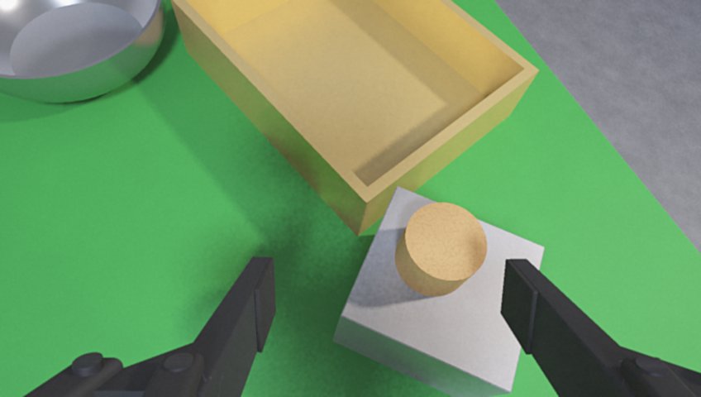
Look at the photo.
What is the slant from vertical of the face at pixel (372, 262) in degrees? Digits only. 90
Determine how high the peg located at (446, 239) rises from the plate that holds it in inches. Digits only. 0.9
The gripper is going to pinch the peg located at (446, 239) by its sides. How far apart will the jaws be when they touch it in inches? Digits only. 1.2
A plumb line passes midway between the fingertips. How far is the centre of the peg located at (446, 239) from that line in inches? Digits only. 1.6
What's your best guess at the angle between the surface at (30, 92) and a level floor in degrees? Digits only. 81
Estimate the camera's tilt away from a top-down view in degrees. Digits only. 27
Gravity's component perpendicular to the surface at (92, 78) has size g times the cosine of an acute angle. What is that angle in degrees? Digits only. 85
